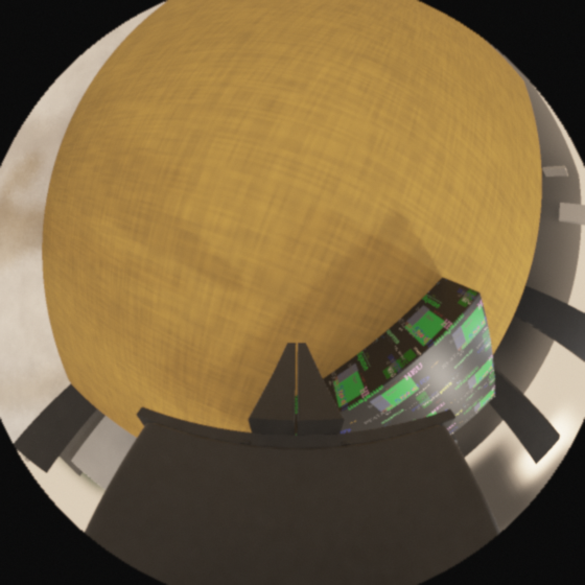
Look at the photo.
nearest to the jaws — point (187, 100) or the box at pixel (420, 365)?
closer: the box at pixel (420, 365)
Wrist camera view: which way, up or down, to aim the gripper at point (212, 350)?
In the picture, down.
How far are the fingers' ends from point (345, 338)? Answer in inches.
My estimate: 2.3 in.
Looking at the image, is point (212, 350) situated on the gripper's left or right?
From what I can see, left.
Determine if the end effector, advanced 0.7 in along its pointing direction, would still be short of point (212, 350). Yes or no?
yes
